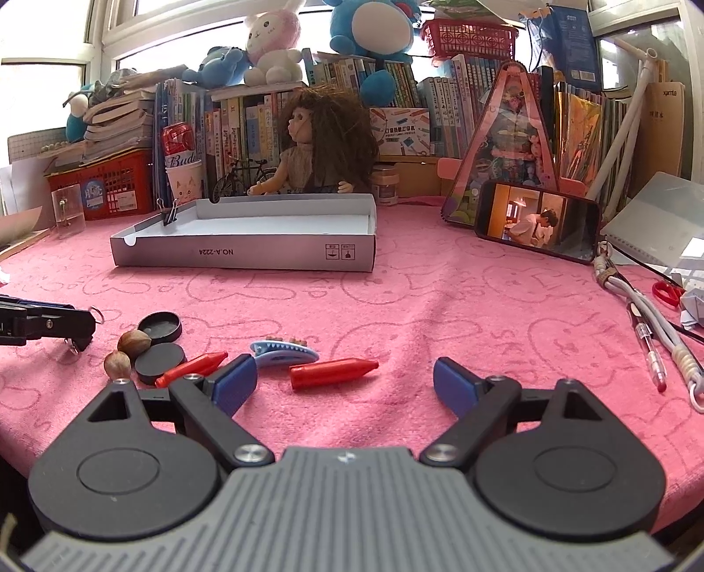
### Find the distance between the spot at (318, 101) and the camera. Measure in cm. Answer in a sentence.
From the lens, the spot at (318, 101) is about 48.0 centimeters away.

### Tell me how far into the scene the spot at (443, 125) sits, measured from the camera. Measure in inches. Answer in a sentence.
From where the picture was taken, the spot at (443, 125) is about 23.0 inches away.

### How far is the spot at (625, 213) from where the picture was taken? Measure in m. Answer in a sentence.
Along the camera's viewing axis, the spot at (625, 213) is 0.414 meters out.

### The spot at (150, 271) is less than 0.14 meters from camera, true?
no

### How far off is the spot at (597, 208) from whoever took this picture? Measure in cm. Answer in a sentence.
From the viewpoint of this photo, the spot at (597, 208) is 31.2 centimeters away.

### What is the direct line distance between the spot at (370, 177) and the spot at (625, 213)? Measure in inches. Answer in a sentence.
The straight-line distance between the spot at (370, 177) and the spot at (625, 213) is 18.6 inches.

